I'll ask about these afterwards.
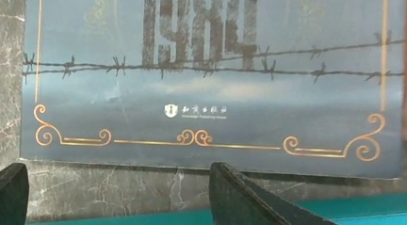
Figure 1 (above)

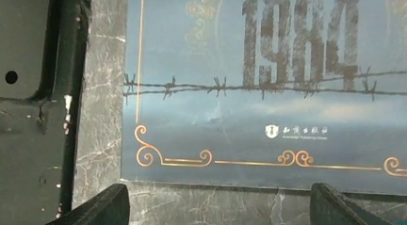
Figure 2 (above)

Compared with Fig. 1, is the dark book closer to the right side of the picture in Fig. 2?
yes
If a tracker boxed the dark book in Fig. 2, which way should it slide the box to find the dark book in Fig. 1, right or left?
left
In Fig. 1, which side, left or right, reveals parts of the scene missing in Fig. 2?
right
